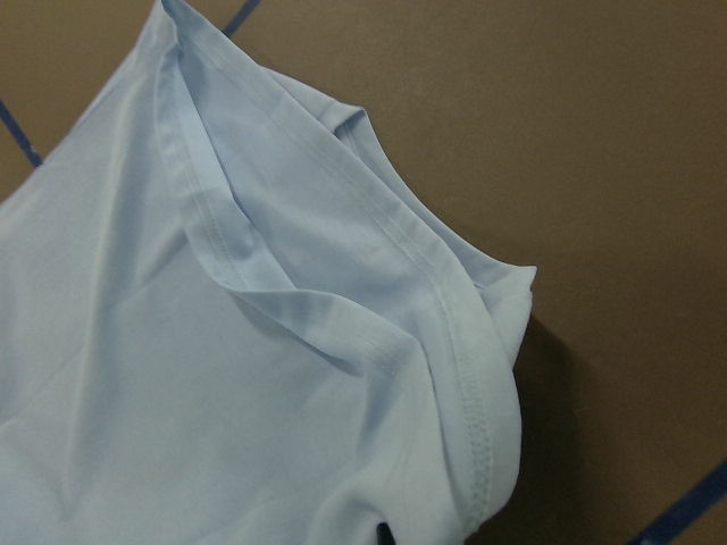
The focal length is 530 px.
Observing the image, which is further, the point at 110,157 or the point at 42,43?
the point at 42,43

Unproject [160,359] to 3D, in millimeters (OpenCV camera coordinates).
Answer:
(-137, 59, 352)

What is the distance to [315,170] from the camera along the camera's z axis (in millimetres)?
320

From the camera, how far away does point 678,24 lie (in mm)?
269

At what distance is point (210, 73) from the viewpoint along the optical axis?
37.0 centimetres

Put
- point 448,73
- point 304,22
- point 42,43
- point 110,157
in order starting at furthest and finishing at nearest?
point 42,43
point 110,157
point 304,22
point 448,73

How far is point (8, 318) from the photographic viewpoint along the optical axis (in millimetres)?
399

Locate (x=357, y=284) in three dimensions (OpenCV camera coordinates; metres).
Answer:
(-0.004, 0.008, 0.302)

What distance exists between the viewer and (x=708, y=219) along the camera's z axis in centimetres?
24.7

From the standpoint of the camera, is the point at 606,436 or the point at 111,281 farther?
the point at 111,281

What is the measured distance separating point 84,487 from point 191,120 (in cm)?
26.1

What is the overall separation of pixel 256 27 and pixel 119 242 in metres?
0.179

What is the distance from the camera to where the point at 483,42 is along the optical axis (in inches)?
12.08

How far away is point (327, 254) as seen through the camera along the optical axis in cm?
30.9

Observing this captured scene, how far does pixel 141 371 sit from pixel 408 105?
0.248 meters

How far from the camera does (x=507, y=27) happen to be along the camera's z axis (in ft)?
0.994

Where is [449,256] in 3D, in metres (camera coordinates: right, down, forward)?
(0.045, -0.008, 0.280)

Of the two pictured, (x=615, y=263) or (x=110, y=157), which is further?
(x=110, y=157)

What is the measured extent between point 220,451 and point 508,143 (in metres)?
0.248

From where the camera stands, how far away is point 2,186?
438 millimetres

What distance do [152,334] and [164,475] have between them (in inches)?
3.59

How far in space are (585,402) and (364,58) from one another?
0.785 feet

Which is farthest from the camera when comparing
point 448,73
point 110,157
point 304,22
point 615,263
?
point 110,157
